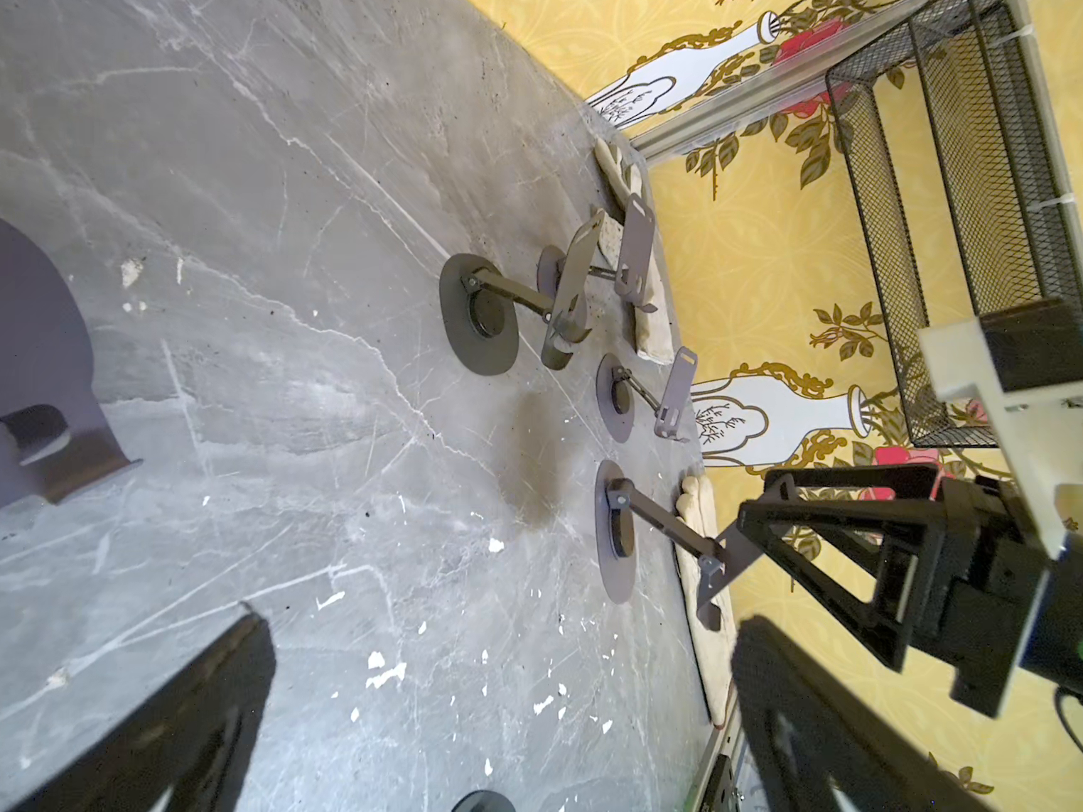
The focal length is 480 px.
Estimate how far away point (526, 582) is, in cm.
32.6
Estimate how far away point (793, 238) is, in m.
0.670
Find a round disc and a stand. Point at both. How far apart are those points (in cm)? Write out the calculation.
Round disc: at (485, 354), depth ≈ 33.4 cm
Stand: at (617, 381), depth ≈ 49.2 cm
Gap across the image ≈ 13.5 cm
Depth gap = 49.2 − 33.4 = 15.8 cm
Total distance = √(gap across the image² + depth gap²) = √(13.5² + 15.8²) = 20.8 cm
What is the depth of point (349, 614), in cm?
22.1
